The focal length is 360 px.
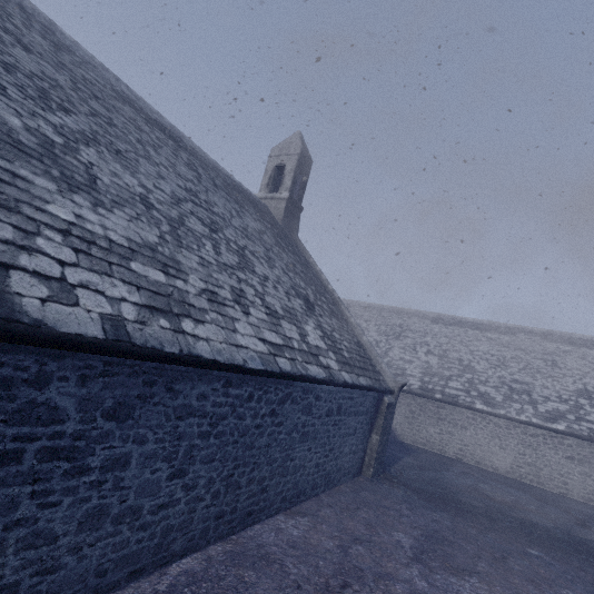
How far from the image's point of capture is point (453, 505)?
10.3m

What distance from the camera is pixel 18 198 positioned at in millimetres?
3921

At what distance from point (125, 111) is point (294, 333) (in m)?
6.50

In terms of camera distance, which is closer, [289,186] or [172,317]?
[172,317]

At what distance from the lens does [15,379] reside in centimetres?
312

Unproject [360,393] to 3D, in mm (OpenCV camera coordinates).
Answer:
(1890, 2842, 10235)

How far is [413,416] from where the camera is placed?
19.8m

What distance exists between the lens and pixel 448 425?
1878 cm

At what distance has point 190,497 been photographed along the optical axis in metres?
4.99

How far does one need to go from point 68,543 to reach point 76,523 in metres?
0.19

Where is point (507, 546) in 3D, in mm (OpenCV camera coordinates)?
(5117, 6066, 8083)

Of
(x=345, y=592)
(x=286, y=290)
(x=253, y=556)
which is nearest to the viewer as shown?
(x=345, y=592)

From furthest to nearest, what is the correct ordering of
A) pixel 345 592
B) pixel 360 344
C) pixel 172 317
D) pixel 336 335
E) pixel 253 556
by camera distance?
pixel 360 344
pixel 336 335
pixel 253 556
pixel 345 592
pixel 172 317

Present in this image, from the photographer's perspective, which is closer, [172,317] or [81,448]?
[81,448]

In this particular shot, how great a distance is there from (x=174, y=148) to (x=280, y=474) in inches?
340

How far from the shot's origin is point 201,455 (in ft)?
16.6

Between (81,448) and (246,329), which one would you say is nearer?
(81,448)

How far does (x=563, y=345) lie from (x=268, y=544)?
77.9 feet

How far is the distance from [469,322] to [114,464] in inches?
1027

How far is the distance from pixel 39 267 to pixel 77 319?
2.08 ft

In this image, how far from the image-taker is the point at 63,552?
3.61 metres

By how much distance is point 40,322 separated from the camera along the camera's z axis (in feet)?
10.2

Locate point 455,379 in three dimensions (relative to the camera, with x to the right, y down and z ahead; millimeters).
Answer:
(9368, 4916, 20316)
